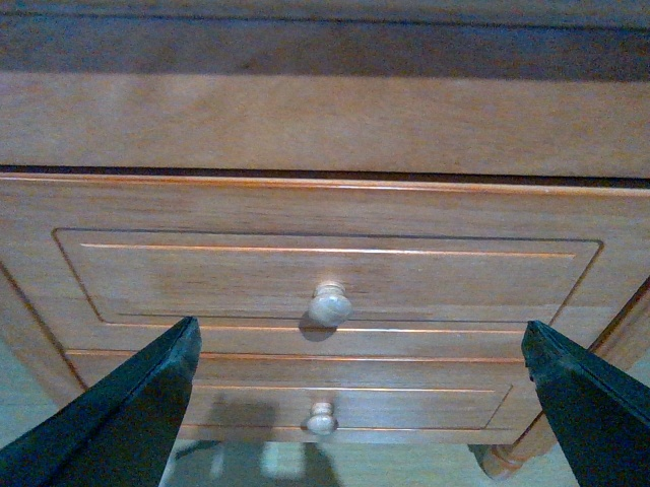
Question: Can you see whether the knob at (330,303) or pixel (477,153) is farther from the camera?
Answer: knob at (330,303)

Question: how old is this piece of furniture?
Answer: can't tell from the photo

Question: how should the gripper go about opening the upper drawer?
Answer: grip the round knob in the middle and pull it straight out, slowly.

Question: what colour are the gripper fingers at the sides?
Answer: they're black or very dark.

Question: How far into the scene is pixel (22,151), counting from the camera, in cm? Just the number.
Answer: 18.2

Question: Distance of the knob at (330,303) relative to pixel (109,251), in cm? Just the number.
Answer: 12.5

